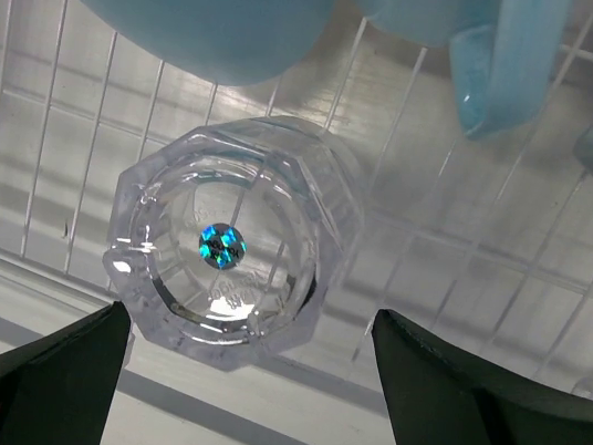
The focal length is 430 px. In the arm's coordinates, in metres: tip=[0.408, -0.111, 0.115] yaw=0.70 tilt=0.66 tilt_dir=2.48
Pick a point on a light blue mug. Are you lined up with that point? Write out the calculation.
Light blue mug: pixel (228, 40)
Going straight down, the gripper lands at: (249, 316)
Gap right in the picture ≈ -0.007 m
Gap up in the picture ≈ 0.088 m
Picture right, in the arm's axes = (cos(yaw), sin(yaw)) = (cos(0.70), sin(0.70)) = (0.765, 0.644)
Picture up, in the arm's axes = (-sin(yaw), cos(yaw)) = (-0.644, 0.765)
Move = gap right × picture right + gap up × picture up = -0.007 × (0.765, 0.644) + 0.088 × (-0.644, 0.765) = (-0.062, 0.063) m
Target = tip + move = (0.408, -0.111) + (-0.062, 0.063) = (0.346, -0.048) m
Length of the move = √((-0.062)² + 0.063²) = 0.088 m
Lined up (within 0.02 m)? 0.088 ≥ 0.02, so no
